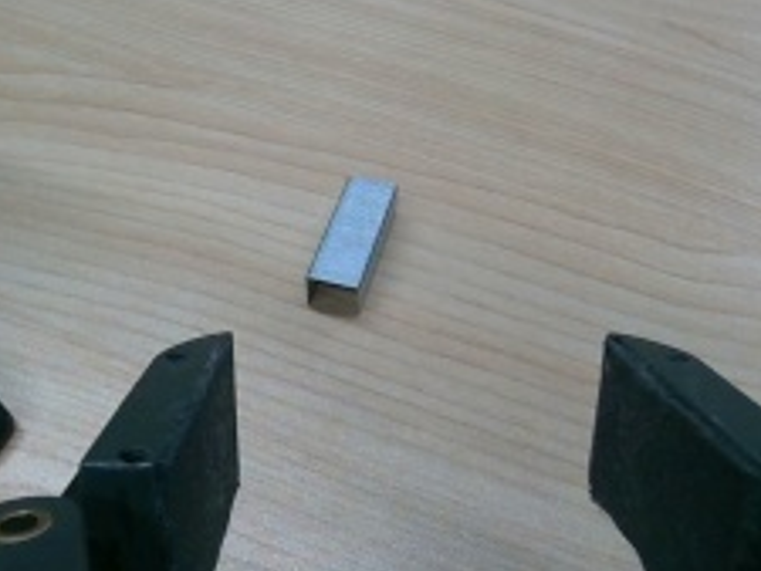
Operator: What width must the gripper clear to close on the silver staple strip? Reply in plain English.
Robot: About 13 millimetres, judging by the image.
